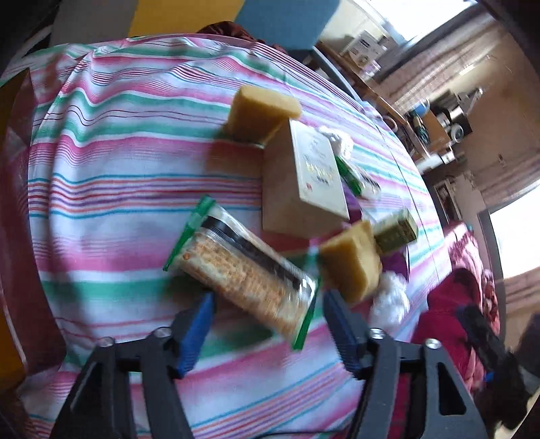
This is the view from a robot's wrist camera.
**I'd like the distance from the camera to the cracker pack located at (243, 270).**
approximately 4.5 inches

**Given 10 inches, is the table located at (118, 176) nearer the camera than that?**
yes

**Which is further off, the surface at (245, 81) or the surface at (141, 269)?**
the surface at (245, 81)

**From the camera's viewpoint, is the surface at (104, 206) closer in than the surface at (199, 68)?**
yes

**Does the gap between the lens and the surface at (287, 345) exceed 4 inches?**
yes

